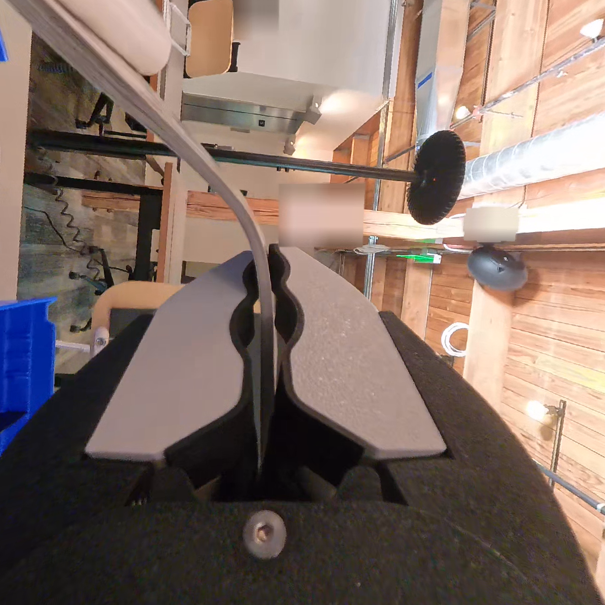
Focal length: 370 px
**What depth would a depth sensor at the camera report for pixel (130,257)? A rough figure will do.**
3.9 metres

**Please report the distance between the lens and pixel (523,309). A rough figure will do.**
3.2 metres

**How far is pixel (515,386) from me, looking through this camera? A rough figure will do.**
3.2 metres

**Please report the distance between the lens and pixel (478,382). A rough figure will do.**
3.3 metres

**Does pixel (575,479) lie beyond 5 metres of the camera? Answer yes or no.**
no

